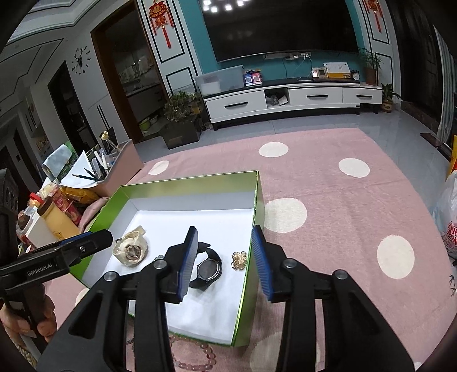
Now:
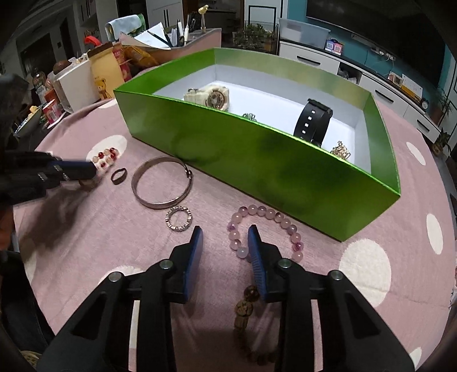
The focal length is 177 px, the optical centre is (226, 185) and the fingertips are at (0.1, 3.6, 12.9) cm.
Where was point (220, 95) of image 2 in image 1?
[134, 246]
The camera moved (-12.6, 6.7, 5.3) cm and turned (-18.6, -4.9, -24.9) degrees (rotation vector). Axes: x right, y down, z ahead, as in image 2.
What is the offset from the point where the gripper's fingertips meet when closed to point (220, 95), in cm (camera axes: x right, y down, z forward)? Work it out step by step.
In image 1: (134, 246)
Lens distortion: too large to triangulate
Depth: about 20.5 cm
Right of the camera: about -0.7 cm
Down from the camera: about -11.6 cm
From the fingertips = (right, down, depth) - fingertips = (-0.7, -11.6, 20.5) - (0.1, 3.6, 12.9) = (-0.8, -15.2, 7.6) cm
Between the fingers? no
